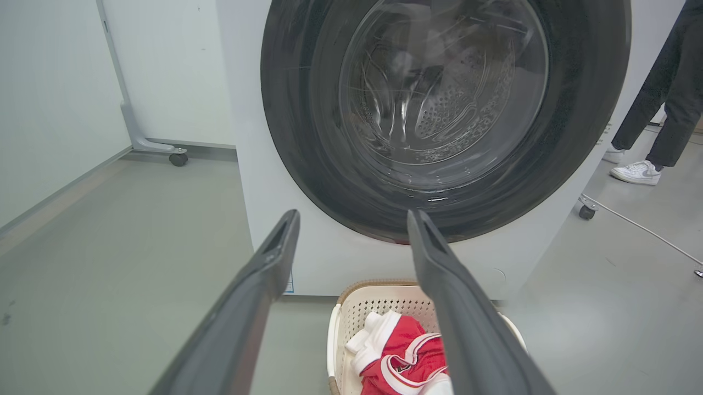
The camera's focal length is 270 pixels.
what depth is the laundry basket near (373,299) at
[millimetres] Roughly 521mm.
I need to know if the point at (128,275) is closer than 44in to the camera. Yes.
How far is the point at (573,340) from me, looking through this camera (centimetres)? Roughly 64.0cm.
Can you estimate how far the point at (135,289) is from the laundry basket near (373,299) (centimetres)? Roughly 54.1cm.
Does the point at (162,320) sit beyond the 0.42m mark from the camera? Yes.
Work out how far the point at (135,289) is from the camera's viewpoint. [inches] Roughly 23.4in.
